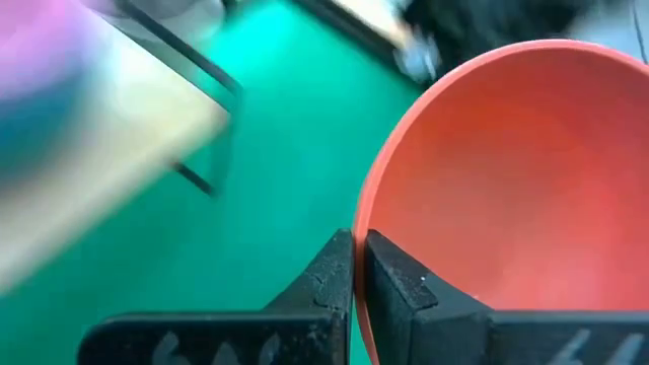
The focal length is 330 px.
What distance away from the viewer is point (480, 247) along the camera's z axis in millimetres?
147

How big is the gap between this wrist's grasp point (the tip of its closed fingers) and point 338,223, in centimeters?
30.8

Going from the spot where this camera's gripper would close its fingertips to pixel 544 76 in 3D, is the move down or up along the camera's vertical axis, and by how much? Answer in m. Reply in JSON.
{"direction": "up", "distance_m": 0.061}

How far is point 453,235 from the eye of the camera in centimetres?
14.3

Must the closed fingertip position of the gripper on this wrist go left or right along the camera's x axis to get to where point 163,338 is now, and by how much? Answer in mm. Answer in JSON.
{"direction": "left", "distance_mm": 28}

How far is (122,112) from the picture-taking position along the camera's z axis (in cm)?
22.8

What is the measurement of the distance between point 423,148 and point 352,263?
67 mm

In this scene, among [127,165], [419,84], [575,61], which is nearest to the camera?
[575,61]

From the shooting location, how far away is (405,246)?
0.134 metres

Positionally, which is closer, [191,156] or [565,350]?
[565,350]

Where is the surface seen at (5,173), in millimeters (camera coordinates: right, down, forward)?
(-183, -7, 185)

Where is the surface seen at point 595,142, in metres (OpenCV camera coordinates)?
(0.117, -0.019, 0.142)

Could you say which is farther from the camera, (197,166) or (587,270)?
(197,166)

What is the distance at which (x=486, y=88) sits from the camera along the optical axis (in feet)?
0.413

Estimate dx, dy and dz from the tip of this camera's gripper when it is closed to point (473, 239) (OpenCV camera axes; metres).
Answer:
(0.055, 0.005, 0.037)

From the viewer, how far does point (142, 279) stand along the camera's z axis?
31.3cm

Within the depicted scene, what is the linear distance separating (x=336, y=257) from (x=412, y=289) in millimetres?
22

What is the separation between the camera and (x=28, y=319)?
0.271m

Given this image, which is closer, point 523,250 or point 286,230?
point 523,250

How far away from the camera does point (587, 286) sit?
14.5 centimetres

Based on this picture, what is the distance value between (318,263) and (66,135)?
0.214 m

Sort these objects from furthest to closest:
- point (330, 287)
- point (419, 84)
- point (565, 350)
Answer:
point (419, 84), point (330, 287), point (565, 350)

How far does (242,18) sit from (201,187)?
1.052 feet

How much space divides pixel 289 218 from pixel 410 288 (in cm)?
33.6

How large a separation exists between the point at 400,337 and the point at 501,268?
10.5 centimetres

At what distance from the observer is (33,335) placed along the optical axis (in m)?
0.268

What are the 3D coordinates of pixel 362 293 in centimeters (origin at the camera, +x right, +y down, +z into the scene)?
(1.0, 3.1, 9.3)
